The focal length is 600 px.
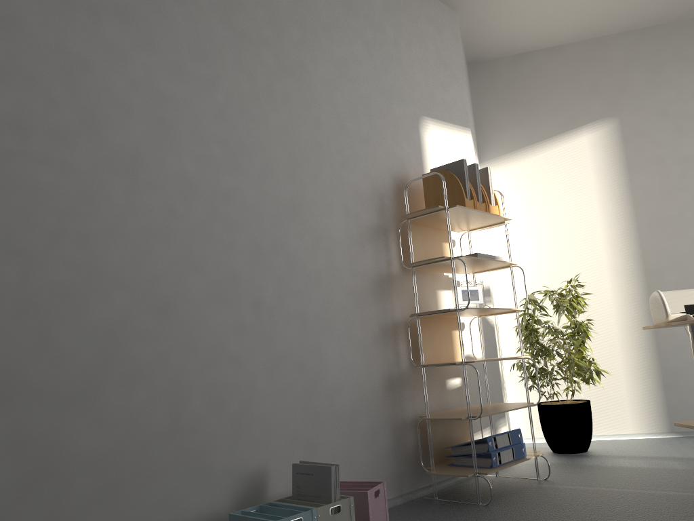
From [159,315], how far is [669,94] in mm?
4076

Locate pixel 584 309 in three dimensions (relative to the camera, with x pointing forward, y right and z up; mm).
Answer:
(4394, 1737, -354)

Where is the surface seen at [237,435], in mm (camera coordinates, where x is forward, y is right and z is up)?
(2263, -412, -660)

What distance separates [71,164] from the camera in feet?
6.49

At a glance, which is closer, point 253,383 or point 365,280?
point 253,383

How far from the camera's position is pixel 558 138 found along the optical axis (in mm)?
4617

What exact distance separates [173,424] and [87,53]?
1.32 meters

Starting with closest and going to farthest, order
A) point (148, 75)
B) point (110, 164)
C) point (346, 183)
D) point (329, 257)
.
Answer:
1. point (110, 164)
2. point (148, 75)
3. point (329, 257)
4. point (346, 183)

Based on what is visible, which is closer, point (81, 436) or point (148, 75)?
point (81, 436)

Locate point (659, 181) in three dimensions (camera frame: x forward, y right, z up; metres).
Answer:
(4.37, 2.27, 0.57)

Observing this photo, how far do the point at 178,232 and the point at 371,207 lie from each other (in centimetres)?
116

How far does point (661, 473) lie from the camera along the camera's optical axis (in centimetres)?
301

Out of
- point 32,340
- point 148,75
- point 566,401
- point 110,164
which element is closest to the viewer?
point 32,340

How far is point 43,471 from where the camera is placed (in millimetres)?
1758

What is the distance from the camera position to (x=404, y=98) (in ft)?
11.4

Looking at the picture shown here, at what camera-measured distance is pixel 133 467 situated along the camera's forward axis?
6.41 feet

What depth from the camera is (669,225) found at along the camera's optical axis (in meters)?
4.31

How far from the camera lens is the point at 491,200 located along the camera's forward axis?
3.29 metres

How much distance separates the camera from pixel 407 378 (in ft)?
10.0

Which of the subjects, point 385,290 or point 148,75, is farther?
point 385,290

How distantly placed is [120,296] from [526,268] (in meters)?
3.30

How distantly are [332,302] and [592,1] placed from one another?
299cm

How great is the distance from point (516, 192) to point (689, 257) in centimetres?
128
